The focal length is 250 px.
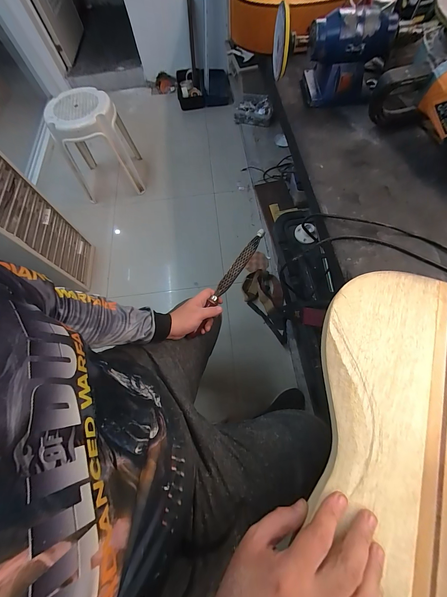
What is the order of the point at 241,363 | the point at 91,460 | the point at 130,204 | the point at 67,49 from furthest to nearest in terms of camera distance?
the point at 67,49 → the point at 130,204 → the point at 241,363 → the point at 91,460

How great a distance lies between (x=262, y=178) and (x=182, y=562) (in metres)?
1.59

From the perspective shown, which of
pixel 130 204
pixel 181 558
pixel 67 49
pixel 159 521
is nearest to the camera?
pixel 159 521

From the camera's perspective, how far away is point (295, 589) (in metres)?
0.23

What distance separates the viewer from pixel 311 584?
232mm

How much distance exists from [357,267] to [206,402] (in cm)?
85.2

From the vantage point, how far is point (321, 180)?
0.49 m

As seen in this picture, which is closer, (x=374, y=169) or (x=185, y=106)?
(x=374, y=169)

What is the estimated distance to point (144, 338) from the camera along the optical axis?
1.789 ft

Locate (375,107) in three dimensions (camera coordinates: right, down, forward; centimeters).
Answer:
(30.7, -38.6, 47.4)

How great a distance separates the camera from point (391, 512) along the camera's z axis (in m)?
0.28

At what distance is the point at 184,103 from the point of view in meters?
1.84

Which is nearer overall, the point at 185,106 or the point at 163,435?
the point at 163,435

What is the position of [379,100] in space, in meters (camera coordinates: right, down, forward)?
(0.306, -0.391, 0.462)

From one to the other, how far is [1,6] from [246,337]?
222.9 cm

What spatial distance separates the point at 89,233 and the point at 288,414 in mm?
1511

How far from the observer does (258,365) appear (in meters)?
1.13

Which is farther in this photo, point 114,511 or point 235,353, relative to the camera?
point 235,353

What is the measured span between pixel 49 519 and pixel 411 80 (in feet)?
2.48

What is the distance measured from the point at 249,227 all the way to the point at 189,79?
1.49m

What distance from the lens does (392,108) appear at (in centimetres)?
51.1

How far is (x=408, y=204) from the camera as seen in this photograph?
0.45 m

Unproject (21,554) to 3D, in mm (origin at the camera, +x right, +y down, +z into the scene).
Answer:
(-127, 159, 167)
